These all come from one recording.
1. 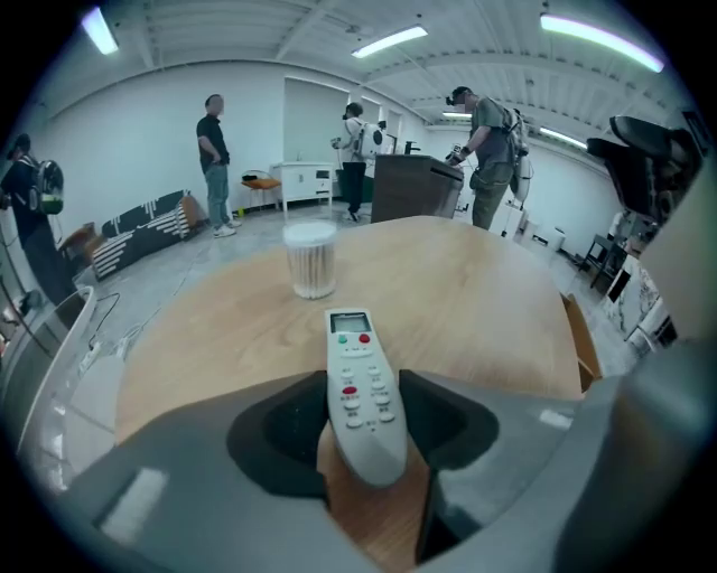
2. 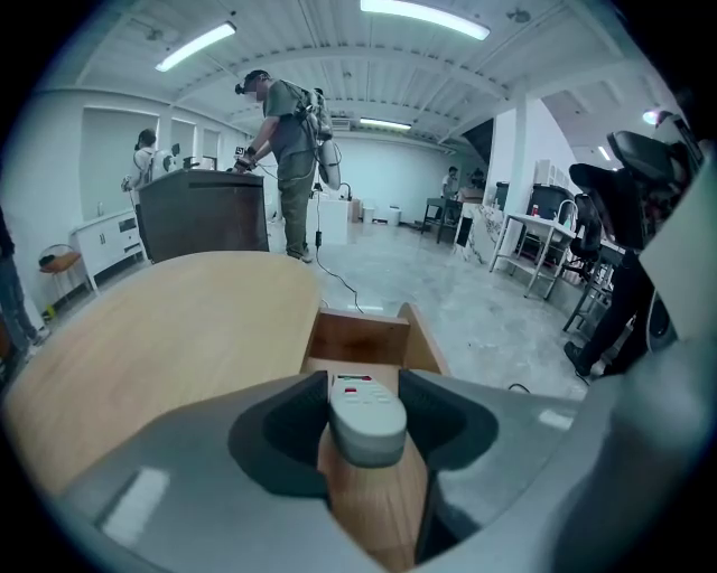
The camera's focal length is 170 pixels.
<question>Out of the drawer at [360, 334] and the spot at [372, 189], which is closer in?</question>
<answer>The drawer at [360, 334] is closer.</answer>
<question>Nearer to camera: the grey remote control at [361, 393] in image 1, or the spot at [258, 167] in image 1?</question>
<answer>Going with the grey remote control at [361, 393] in image 1.</answer>
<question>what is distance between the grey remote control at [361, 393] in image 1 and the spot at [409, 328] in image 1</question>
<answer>Straight line: 9.7 centimeters.</answer>
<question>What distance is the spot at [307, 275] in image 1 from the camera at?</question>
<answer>Close to 17.4 centimeters.</answer>
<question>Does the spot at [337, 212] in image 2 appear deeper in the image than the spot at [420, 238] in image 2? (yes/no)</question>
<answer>no</answer>
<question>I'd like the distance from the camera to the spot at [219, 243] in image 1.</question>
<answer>Roughly 144.1 centimeters from the viewpoint.</answer>
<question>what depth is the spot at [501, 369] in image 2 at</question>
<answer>Roughly 62.7 centimeters.</answer>
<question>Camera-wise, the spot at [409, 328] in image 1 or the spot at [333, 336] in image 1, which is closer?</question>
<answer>The spot at [333, 336] in image 1 is closer.</answer>
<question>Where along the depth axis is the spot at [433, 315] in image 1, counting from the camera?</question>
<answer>The spot at [433, 315] in image 1 sits about 18.4 centimeters away.</answer>
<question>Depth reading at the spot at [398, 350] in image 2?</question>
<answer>Somewhere near 27.8 centimeters.</answer>
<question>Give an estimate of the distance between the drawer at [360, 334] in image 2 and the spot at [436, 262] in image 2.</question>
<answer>That's roughly 195.6 centimeters.</answer>
